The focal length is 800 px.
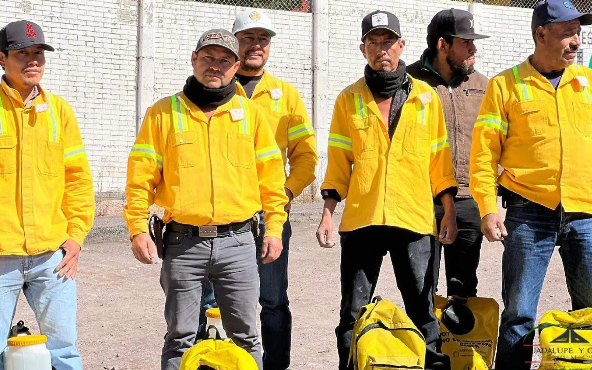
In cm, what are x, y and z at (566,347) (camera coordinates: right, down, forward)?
(150, 90, 442)

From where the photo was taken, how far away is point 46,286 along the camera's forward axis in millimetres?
4435

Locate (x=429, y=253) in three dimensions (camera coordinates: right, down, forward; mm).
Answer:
(812, 415, 4845)

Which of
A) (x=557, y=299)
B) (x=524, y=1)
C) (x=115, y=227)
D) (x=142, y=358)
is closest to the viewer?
(x=142, y=358)

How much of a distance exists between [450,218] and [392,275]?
14.7 feet

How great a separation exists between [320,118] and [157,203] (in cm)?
1005

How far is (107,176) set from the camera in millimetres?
13339

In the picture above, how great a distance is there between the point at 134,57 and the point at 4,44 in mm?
9095

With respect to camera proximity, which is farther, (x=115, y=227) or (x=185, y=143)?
(x=115, y=227)

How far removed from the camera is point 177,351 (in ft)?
14.4

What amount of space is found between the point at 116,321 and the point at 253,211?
344 cm

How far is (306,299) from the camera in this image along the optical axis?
8291mm

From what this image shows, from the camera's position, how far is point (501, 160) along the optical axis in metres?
4.83

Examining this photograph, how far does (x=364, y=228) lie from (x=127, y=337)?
119 inches

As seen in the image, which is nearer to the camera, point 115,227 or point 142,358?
point 142,358

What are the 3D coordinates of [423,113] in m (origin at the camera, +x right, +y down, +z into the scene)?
(0.78, -0.44, 4.91)

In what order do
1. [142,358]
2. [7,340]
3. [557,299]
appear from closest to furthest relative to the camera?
[7,340], [142,358], [557,299]

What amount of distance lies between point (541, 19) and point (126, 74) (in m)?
9.68

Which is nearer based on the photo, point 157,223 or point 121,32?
point 157,223

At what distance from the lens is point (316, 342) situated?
666 cm

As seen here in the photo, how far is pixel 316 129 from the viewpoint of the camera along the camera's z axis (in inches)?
569

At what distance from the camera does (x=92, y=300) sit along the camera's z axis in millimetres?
8374

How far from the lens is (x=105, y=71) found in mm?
13191
